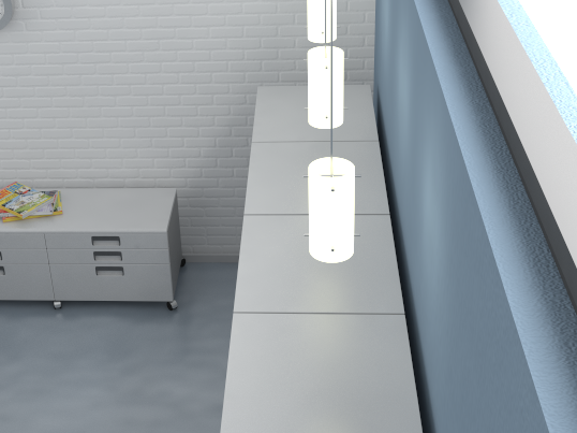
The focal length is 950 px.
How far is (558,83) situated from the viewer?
2308 mm

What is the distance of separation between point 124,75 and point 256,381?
242cm

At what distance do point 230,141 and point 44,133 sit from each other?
0.97 m

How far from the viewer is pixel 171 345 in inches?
182

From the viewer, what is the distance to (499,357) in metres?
1.67

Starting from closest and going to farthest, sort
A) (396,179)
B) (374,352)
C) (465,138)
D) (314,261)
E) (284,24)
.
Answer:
(465,138), (374,352), (314,261), (396,179), (284,24)

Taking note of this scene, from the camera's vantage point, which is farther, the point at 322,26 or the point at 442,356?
the point at 322,26

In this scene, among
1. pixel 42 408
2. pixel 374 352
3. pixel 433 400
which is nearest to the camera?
pixel 433 400

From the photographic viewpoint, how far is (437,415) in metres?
2.51

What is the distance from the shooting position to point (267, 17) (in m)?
4.52

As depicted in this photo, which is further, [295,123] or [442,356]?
[295,123]

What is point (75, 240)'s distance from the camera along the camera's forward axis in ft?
15.3

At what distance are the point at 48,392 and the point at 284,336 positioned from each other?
1898mm

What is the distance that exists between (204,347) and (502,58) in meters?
2.76

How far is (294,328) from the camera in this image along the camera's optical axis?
2899 millimetres

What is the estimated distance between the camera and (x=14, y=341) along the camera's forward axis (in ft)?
15.3

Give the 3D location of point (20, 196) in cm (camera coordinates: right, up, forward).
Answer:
(-137, 10, 480)

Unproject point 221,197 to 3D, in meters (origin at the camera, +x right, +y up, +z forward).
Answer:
(-0.36, 0.10, 5.05)

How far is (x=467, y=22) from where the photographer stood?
2.44m

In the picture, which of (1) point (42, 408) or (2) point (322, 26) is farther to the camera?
(1) point (42, 408)

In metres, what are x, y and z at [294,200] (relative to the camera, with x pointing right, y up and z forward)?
(0.02, 0.06, 3.54)

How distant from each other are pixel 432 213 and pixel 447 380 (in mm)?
445

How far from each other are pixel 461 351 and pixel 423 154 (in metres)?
0.77
